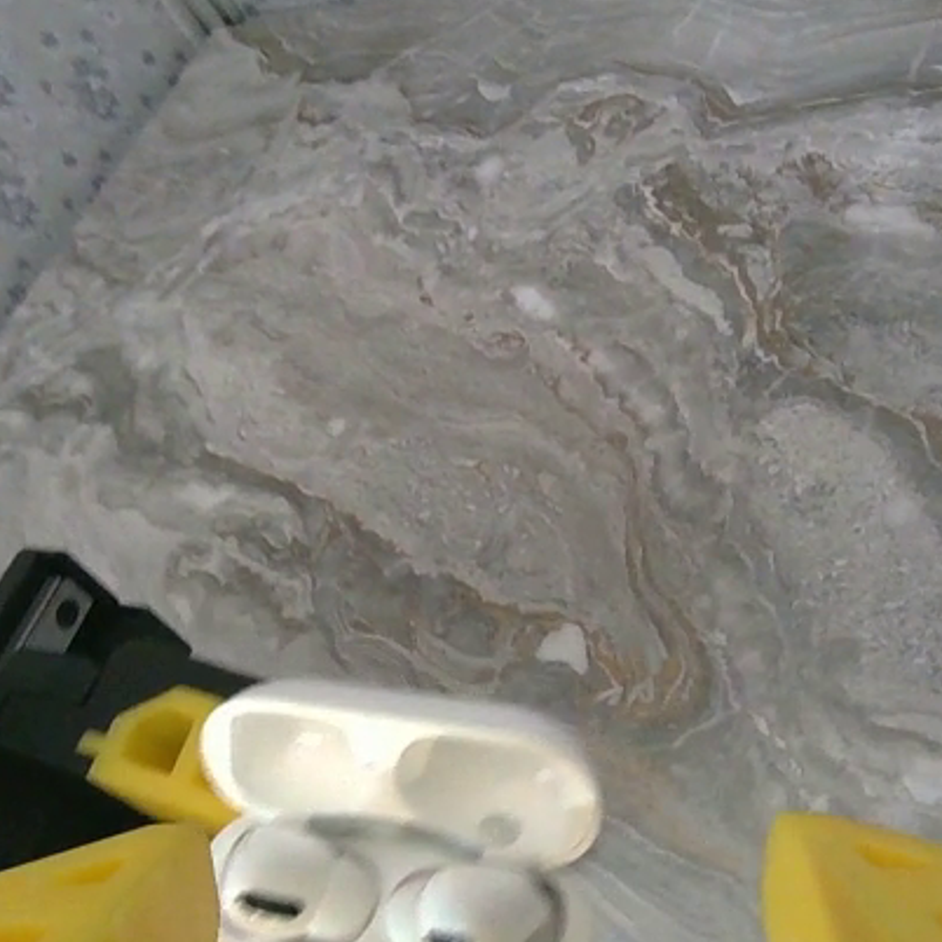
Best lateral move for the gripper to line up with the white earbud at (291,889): left.
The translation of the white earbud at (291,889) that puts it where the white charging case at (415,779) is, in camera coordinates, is 0.7 inches to the right, 0.6 inches up and 0.1 inches forward.
